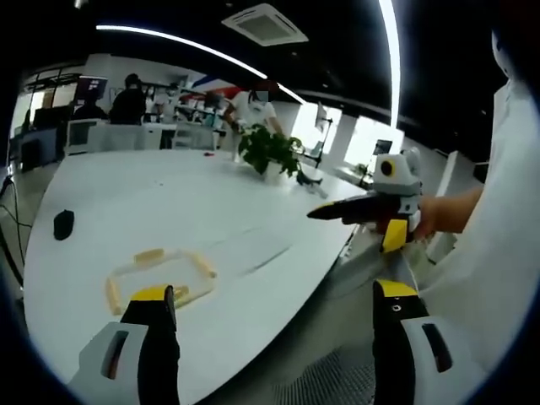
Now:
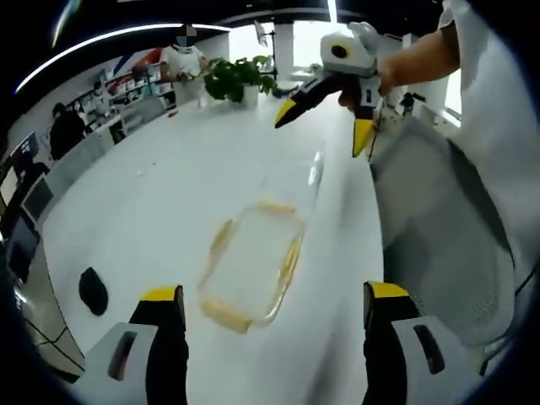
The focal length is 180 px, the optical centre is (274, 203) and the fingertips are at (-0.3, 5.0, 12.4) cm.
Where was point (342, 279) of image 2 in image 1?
[201, 345]
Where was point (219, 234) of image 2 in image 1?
[147, 253]
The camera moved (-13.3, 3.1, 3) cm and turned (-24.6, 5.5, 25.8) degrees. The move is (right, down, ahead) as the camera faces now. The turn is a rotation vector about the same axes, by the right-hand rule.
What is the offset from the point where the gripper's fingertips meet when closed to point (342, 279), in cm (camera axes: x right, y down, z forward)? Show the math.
Match in image 1: (201, 345)
Lens distortion: too large to triangulate
Estimated depth ~ 21.2 cm
Right of the camera ~ 9.2 cm
Down from the camera ~ 10.2 cm
Offset = (right, down, depth) - fingertips = (9.2, 10.2, 21.2) - (-0.3, 5.0, 12.4) = (9.5, 5.2, 8.8) cm
Is that point where the fingertips would close? no
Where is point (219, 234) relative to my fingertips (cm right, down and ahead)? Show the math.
Match in image 1: (147, 253)
Lens distortion: too large to triangulate
Estimated depth ~ 23.4 cm
Right of the camera ~ -7.5 cm
Down from the camera ~ 4.3 cm
Offset = (right, down, depth) - fingertips = (-7.5, 4.3, 23.4) - (-0.3, 5.0, 12.4) = (-7.2, -0.7, 11.0) cm
Is that point where the fingertips would close? no
